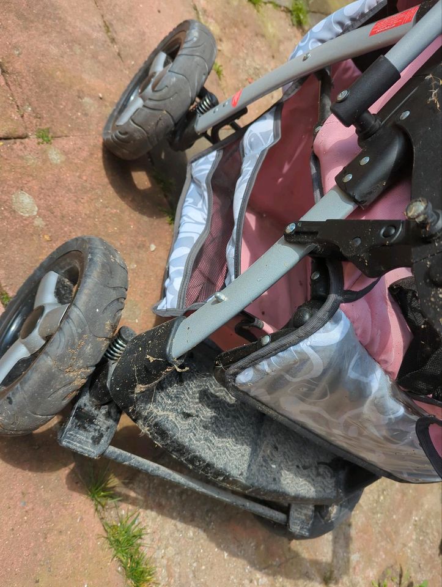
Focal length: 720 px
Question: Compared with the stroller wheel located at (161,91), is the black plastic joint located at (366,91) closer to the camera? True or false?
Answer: True

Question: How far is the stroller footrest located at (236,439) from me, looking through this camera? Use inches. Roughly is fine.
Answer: 41 inches

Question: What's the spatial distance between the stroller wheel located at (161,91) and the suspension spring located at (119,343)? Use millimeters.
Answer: 411 millimeters

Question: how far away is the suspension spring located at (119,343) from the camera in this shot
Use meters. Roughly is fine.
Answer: 0.96 meters

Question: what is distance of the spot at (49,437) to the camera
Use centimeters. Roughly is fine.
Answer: 104 centimeters

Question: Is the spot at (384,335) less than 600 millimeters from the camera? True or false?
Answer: False

